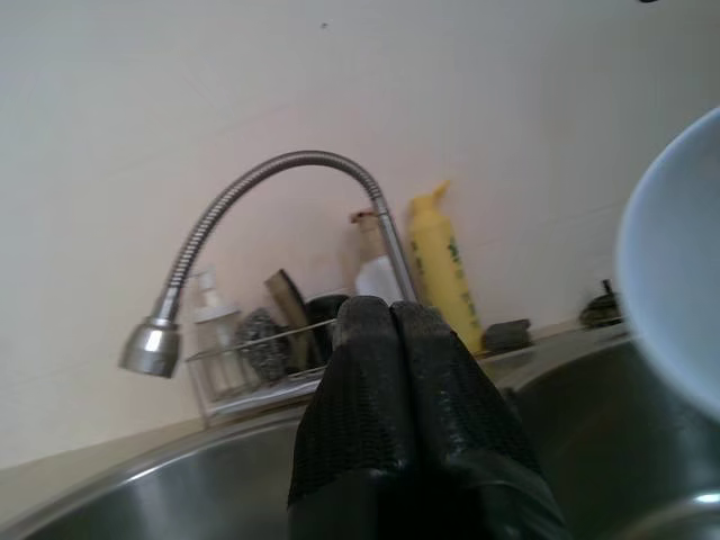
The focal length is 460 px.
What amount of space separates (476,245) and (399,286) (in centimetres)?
13.8

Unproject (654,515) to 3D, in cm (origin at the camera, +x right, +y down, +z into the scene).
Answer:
(24.8, 21.1, 38.7)

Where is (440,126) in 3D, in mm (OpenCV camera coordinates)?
(90, -166, 533)

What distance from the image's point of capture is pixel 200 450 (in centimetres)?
46.9

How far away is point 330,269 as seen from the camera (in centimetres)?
55.6

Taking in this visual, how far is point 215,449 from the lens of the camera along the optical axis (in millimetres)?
469

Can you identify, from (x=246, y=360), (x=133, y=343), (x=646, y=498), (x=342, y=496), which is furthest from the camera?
(x=246, y=360)

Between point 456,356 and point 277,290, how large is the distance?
1.431 feet

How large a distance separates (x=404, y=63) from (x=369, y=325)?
528 millimetres

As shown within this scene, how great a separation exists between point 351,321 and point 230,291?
517 mm

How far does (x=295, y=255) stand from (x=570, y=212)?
32.6 centimetres

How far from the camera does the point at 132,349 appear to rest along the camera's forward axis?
328 millimetres

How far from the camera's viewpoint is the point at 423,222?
504mm

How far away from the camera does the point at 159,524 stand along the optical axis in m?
0.436

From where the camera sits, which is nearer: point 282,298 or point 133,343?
point 133,343

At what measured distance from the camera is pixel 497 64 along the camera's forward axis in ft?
1.718

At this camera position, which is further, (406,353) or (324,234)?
(324,234)

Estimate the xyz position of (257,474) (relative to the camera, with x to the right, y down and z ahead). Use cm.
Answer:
(-10.7, 20.7, 45.8)

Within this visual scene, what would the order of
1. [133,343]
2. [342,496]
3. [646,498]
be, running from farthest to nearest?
[646,498], [133,343], [342,496]

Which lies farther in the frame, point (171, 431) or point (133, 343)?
point (171, 431)

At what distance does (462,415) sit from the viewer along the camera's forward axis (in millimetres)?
61

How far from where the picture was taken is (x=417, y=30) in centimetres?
53.8

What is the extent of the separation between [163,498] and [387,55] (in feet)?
1.771
